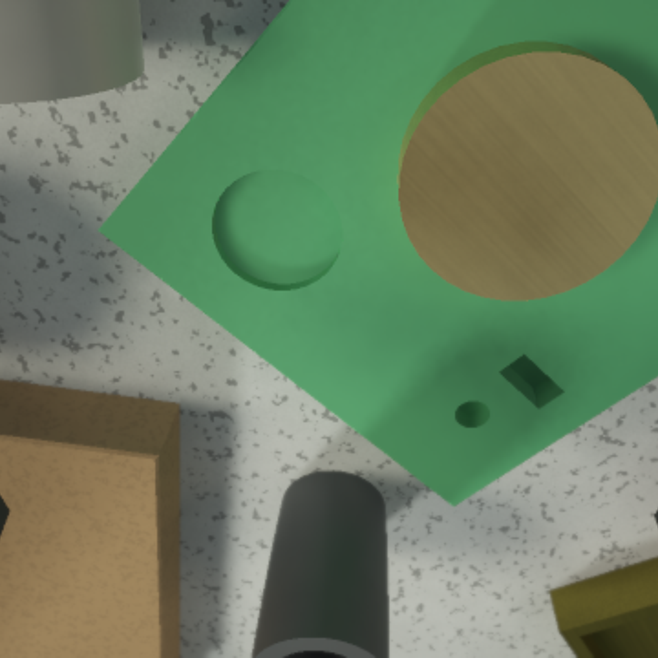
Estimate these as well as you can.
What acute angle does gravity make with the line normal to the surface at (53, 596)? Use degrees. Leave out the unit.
0

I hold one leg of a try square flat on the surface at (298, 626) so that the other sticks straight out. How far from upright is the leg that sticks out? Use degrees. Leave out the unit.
90

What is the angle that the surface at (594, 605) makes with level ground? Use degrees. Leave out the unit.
90

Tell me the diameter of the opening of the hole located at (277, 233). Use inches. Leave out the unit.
1.1

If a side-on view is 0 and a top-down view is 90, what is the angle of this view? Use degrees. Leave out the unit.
58

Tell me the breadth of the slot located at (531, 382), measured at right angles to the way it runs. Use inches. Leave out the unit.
0.3

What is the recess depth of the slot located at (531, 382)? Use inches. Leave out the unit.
0.3

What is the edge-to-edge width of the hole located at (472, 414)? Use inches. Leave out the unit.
0.3

